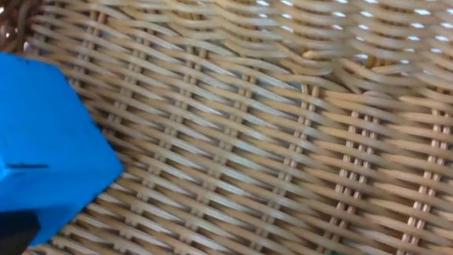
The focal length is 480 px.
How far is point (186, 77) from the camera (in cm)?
19.0
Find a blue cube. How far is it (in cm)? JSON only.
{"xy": [58, 162], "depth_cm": 14.5}
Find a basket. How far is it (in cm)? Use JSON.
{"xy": [293, 121], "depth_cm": 17.9}
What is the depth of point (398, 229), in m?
0.164
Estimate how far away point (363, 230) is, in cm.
16.7
